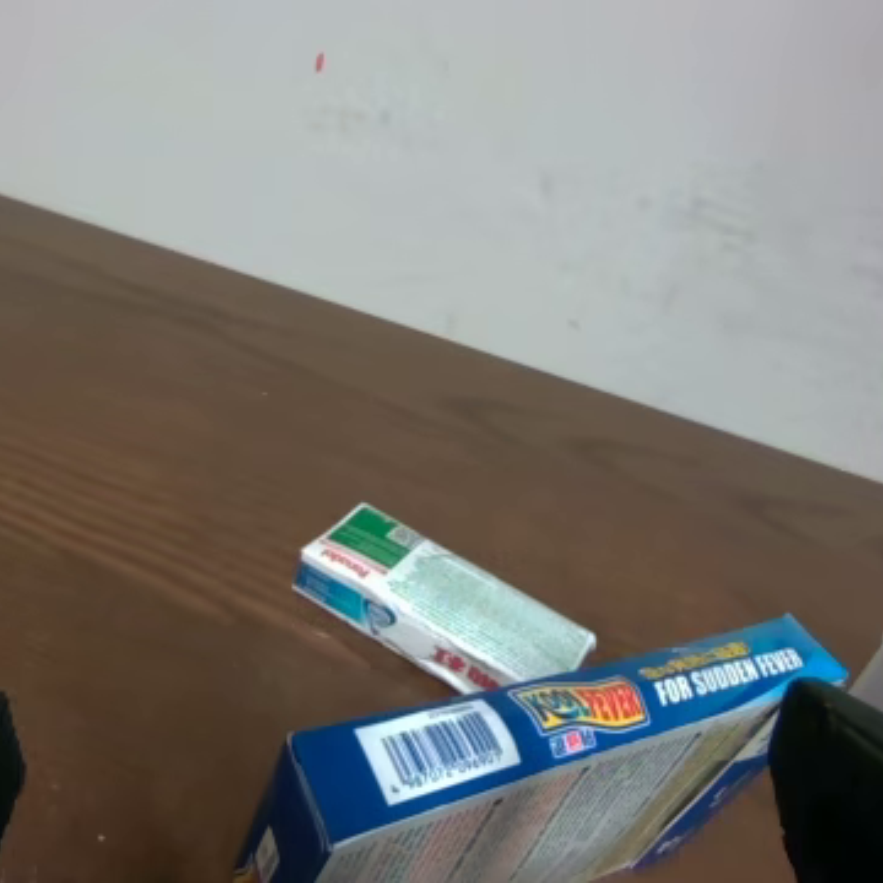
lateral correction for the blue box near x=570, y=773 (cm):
4.5 to the right
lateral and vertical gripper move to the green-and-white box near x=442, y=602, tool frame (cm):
2.7 to the right, then 13.0 down
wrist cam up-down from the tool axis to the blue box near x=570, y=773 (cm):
7.7 down
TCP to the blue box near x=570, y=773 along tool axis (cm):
6.0
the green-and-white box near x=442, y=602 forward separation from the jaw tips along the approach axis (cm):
19.4
